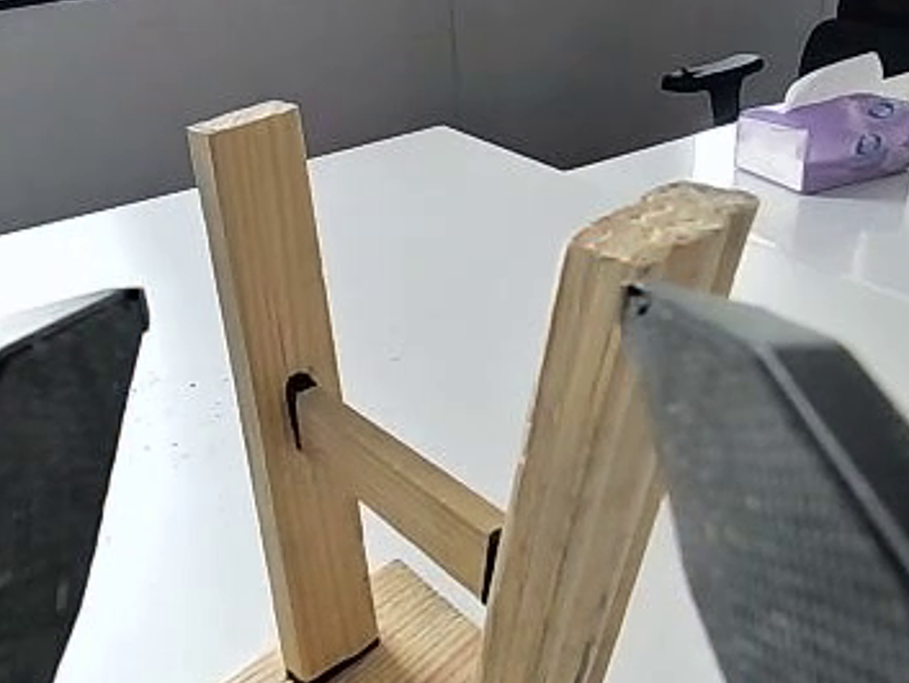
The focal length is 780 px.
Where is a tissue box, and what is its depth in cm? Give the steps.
Location: (840, 140)
Endpoints: (822, 101), (834, 185)
Size in pixels = sqrt((834 - 822)**2 + (185 - 101)**2) = 85 px
True size ~ 7.7 cm
Depth = focal length * true size / size in pixels = 780 * 7.7 / 85 = 70.7 cm
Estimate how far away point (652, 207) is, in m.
0.122
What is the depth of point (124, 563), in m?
0.396
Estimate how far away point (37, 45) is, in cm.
134.3
